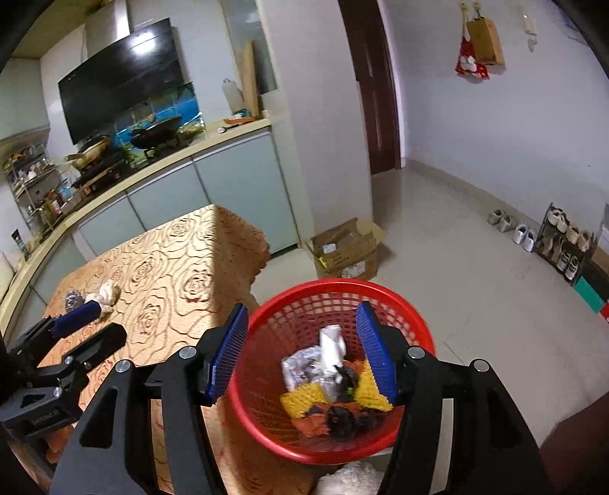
Query: Check whether the distance from the camera to the red basket at x=267, y=427 is below 4 inches.
Result: no
Query: Compute the depth of the cardboard box at x=346, y=248 in camera coordinates. Answer in inches.
Result: 38.3 inches
Query: In the actual world, the cardboard box at x=346, y=248 is how far from the red basket at x=267, y=427, in inches?
Result: 33.4 inches
